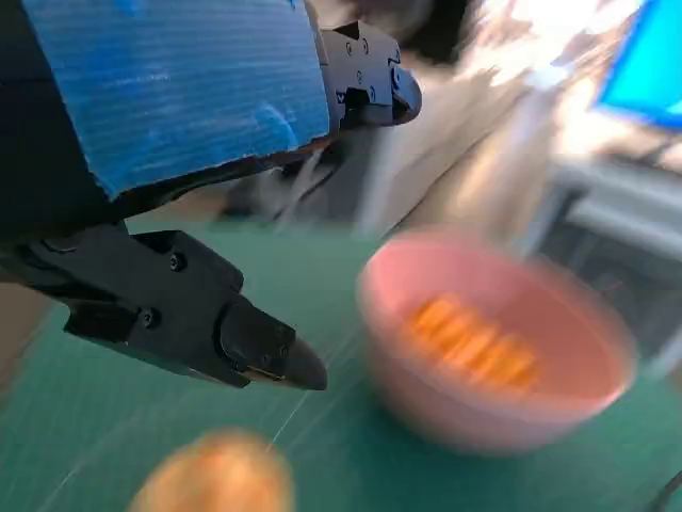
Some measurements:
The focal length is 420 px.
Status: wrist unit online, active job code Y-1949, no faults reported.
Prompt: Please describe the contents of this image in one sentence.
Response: A black robotic gripper partly covered in blue tape is held above a green surface, near a pink bowl containing an orange ridged object, with a blurred tan object at the bottom of the view.

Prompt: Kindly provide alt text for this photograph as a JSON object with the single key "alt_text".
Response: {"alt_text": "Motion-blurred view of a black gripper over a green surface with a pink bowl holding an orange object"}

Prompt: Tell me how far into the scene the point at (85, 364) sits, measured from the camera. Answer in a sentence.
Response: The z-distance from the camera to the point at (85, 364) is 0.306 m.

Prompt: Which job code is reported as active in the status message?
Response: The active job code is Y-1949.

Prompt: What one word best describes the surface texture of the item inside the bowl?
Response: Ridged

